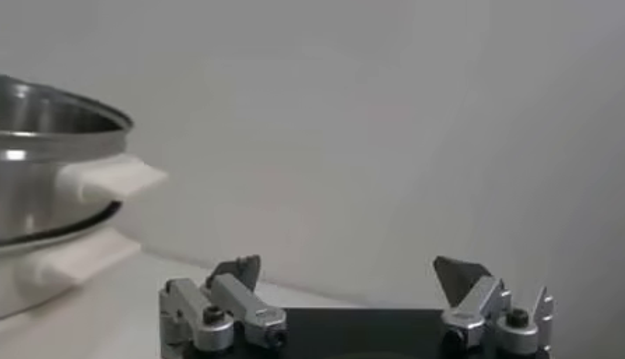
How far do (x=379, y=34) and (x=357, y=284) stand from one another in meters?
0.338

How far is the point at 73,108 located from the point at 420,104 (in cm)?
39.9

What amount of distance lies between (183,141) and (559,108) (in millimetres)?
495

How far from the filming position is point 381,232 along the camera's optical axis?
0.624 meters

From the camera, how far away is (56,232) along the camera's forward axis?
1.012ft

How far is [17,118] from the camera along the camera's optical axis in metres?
0.481

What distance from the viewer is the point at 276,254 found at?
64.8cm

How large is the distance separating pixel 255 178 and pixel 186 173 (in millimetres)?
97

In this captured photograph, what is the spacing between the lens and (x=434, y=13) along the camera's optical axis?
556mm

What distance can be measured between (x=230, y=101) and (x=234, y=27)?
9.7 cm

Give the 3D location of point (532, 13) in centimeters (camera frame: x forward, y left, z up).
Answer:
(54.1, -27.0, 20.4)

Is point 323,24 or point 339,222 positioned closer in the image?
point 323,24

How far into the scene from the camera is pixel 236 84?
1.989ft

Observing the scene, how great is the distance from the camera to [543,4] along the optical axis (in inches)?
21.17

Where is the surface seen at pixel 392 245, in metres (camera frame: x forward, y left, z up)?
(0.626, -0.109, -0.089)

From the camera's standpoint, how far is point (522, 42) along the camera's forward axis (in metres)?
0.551

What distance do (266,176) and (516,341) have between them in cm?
50.3

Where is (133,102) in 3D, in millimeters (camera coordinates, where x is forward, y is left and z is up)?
(631, 245, 106)

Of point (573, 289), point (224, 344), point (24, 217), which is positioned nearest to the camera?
point (224, 344)

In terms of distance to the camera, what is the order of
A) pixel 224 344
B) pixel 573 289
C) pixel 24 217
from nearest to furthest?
pixel 224 344
pixel 24 217
pixel 573 289

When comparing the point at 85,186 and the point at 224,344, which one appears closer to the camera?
the point at 224,344

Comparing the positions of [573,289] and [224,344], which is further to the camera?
[573,289]

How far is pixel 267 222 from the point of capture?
0.641 metres
